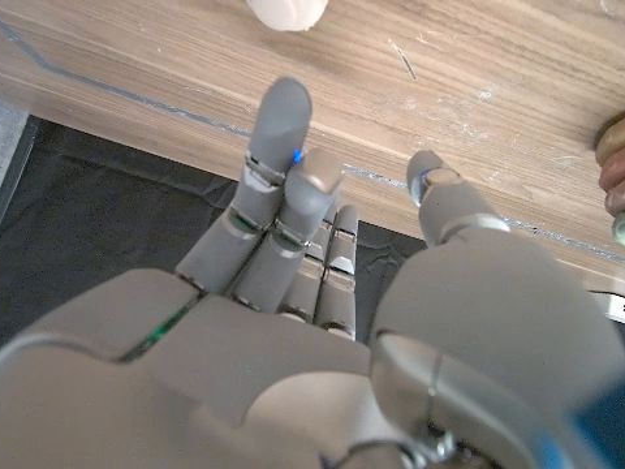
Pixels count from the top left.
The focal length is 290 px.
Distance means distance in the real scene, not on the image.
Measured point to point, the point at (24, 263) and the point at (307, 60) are 67.1 cm apart.
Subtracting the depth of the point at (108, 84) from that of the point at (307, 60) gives -13.3 cm.
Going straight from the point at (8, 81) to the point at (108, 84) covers 21.7 cm.
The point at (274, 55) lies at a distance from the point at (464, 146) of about 18.1 cm.
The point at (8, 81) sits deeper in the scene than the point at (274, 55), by 20.9 cm.
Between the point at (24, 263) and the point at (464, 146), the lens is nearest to the point at (464, 146).
